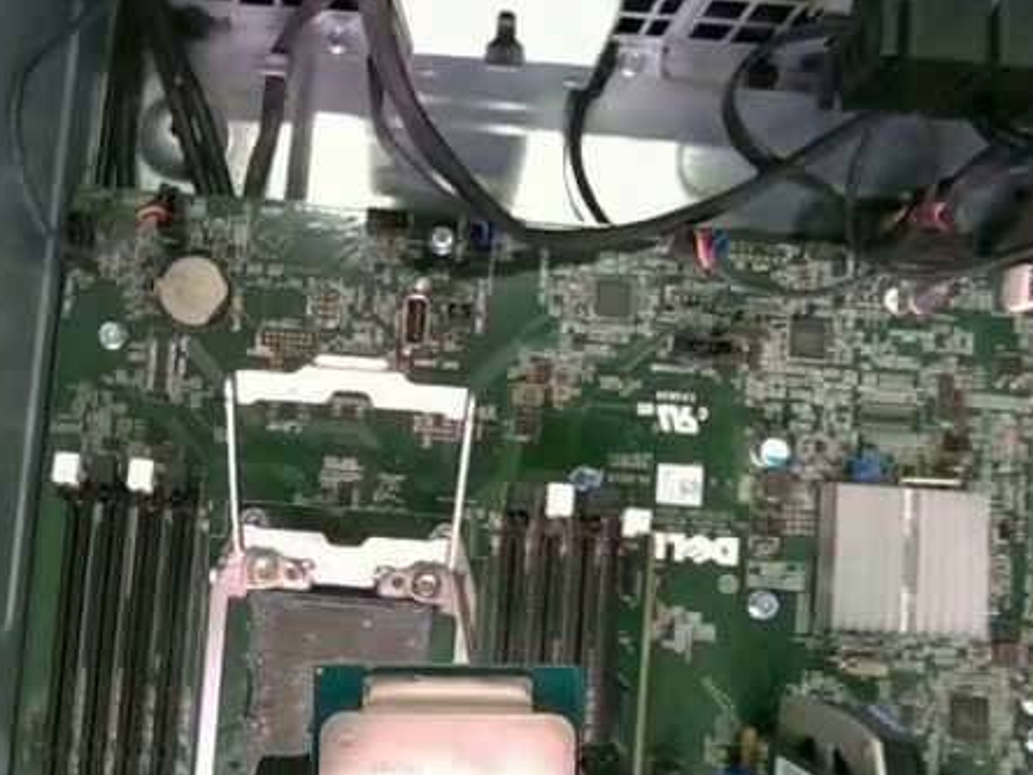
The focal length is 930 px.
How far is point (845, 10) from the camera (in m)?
0.26
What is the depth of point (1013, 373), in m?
0.27
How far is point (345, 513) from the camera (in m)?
0.27
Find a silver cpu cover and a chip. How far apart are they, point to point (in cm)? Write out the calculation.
Silver cpu cover: pixel (903, 552), depth: about 25.6 cm
Chip: pixel (610, 292), depth: about 27.2 cm
Gap across the image: about 10.8 cm
Depth gap = 27.2 - 25.6 = 1.6 cm
Distance = sqrt(gap across the image^2 + depth gap^2) = sqrt(10.8^2 + 1.6^2) = 10.9 cm
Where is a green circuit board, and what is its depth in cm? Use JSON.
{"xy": [631, 378], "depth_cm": 27.0}
